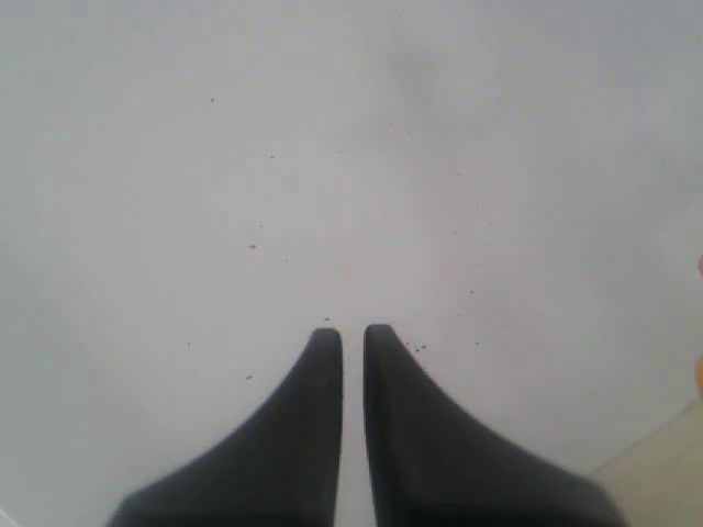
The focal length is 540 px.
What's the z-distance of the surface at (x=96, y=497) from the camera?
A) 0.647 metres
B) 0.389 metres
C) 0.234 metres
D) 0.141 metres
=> A
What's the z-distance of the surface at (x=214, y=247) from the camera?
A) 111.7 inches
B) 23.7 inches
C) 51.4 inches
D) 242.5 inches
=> B
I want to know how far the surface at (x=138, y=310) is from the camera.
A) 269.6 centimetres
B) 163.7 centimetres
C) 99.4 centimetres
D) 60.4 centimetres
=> D
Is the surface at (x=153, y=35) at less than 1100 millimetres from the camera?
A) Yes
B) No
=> A
